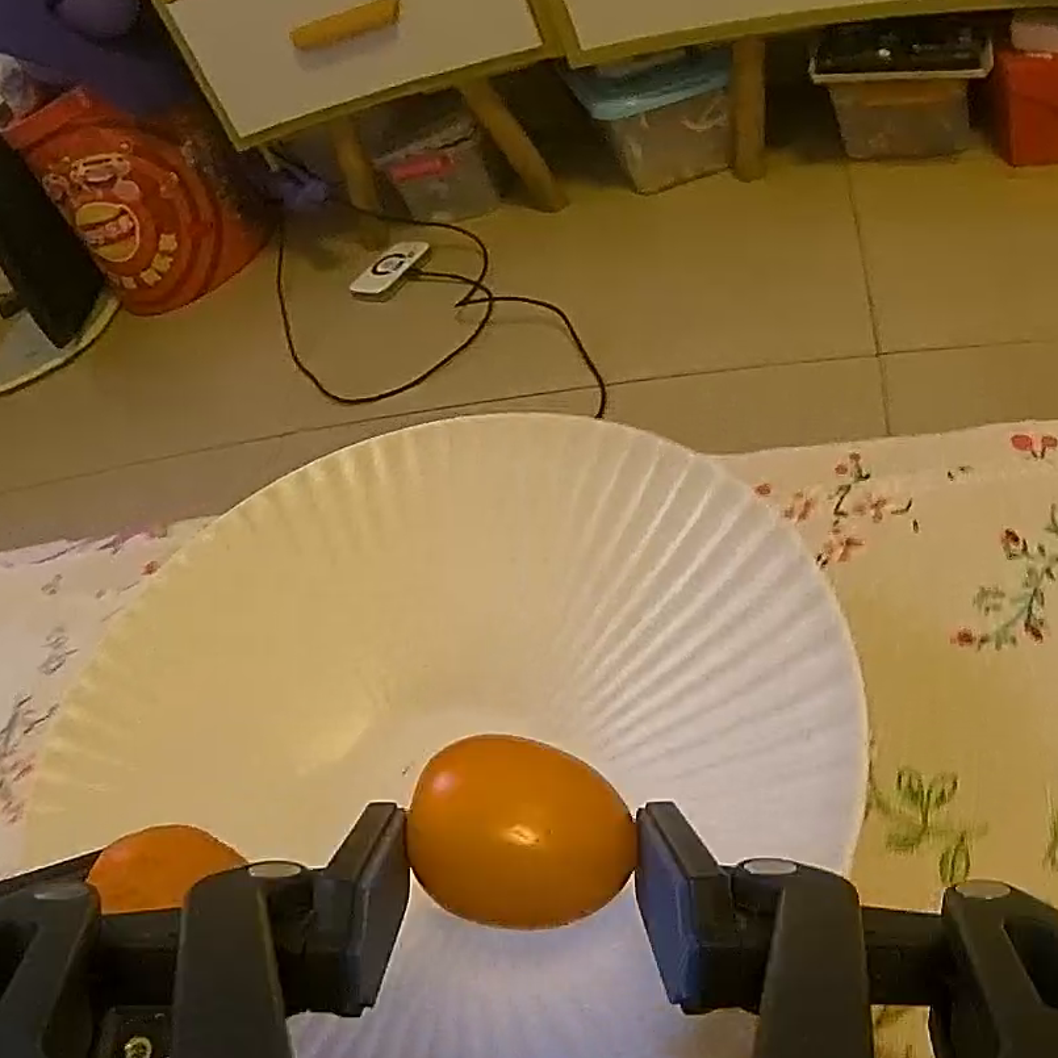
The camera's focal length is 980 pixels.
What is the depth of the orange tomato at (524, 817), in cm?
14.8
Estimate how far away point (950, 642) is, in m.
0.224
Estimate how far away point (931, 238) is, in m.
0.825
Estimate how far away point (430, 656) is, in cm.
26.7
